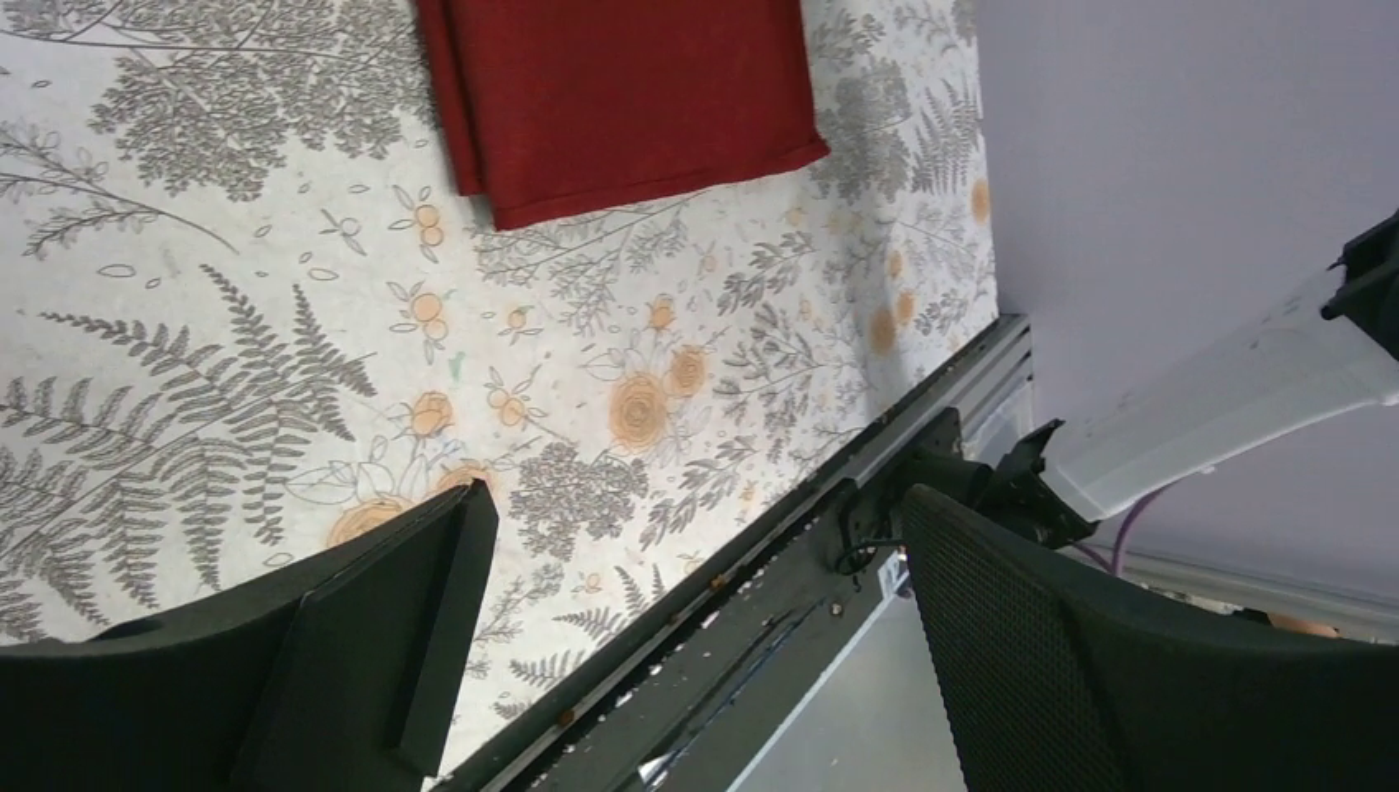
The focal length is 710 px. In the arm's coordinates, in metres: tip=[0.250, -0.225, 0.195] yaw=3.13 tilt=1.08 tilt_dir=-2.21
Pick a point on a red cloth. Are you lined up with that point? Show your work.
Red cloth: at (619, 103)
Where the gripper would land if lowered vertically: (347, 427)
Error right in the picture ≈ 0.129 m
Error up in the picture ≈ 0.152 m
Picture right, in the arm's axes = (cos(yaw), sin(yaw)) = (cos(3.13), sin(3.13)) = (-1.000, 0.012)
Picture up, in the arm's axes = (-sin(yaw), cos(yaw)) = (-0.012, -1.000)
Move = error right * picture right + error up * picture up = 0.129 * (-1.000, 0.012) + 0.152 * (-0.012, -1.000) = (-0.131, -0.150) m
Target = tip + move = (0.250, -0.225) + (-0.131, -0.150) = (0.119, -0.375) m
Length of the move = sqrt((-0.131)^2 + (-0.150)^2) = 0.199 m
Lined up (within 0.02 m)? 0.199 >= 0.02, so no
